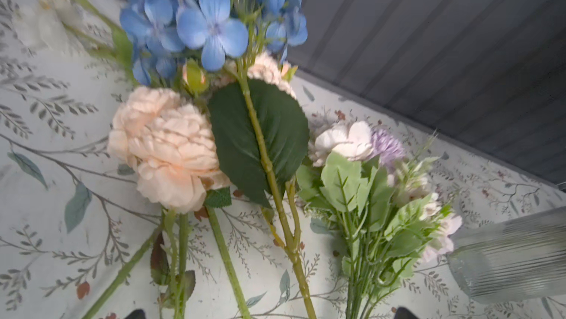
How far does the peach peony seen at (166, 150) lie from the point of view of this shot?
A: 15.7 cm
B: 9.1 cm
A
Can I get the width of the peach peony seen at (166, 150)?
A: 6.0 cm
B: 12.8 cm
A
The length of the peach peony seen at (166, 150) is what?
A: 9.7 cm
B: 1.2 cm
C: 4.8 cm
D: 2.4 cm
A
